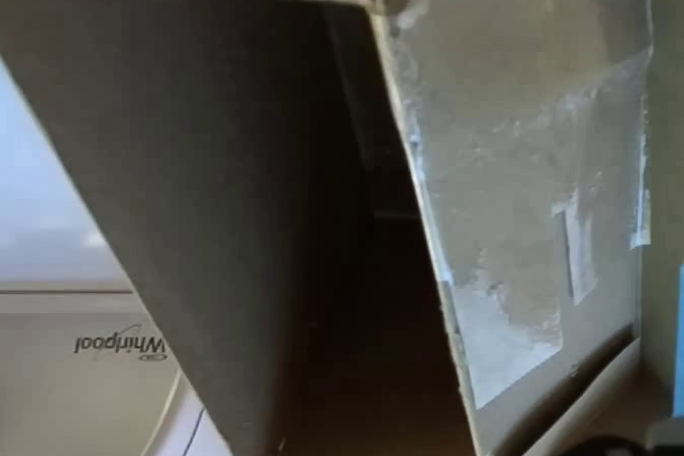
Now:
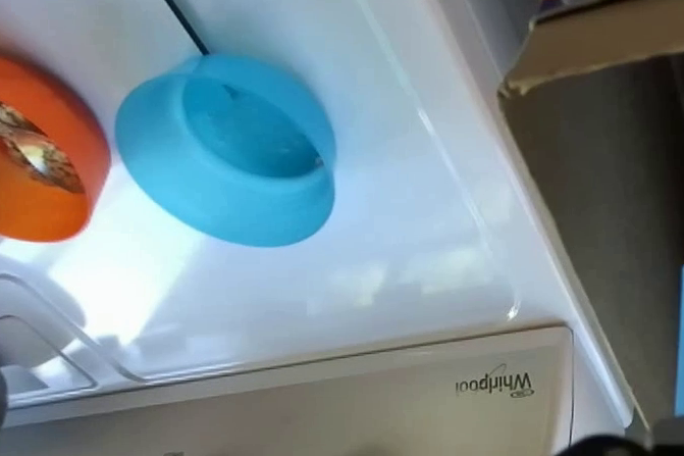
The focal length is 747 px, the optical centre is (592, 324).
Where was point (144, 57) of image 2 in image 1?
out of view
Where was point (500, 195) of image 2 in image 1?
hidden
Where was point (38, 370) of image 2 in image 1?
out of view
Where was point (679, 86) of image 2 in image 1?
[342, 68]
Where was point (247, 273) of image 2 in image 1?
out of view
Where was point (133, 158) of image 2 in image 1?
out of view
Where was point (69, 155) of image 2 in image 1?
out of view
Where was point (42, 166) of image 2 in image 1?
out of view
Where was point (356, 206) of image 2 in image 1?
out of view
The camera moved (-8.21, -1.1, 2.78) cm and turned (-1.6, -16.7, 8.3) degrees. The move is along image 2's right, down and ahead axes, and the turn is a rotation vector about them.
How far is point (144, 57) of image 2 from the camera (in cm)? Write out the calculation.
Match in image 1: out of view, so can't triangulate
Estimated depth: about 43.8 cm
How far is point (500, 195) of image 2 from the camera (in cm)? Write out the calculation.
Match in image 1: hidden, so can't triangulate
Estimated depth: about 48.8 cm
